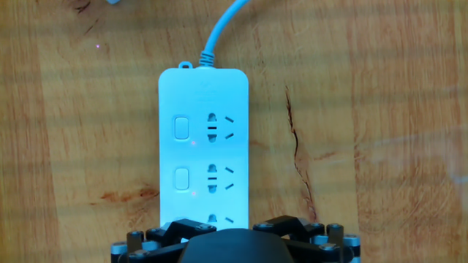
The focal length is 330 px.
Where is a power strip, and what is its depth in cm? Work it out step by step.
Position in the image: (203, 91)
Endpoints: (159, 145), (248, 145)
Size in pixels = 248 - 159 = 89 px
Real size: about 7.4 cm
Distance = focal length * real size / size in pixels = 330 * 7.4 / 89 = 27.4 cm
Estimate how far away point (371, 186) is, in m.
0.314
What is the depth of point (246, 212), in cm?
28.2
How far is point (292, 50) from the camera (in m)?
0.301
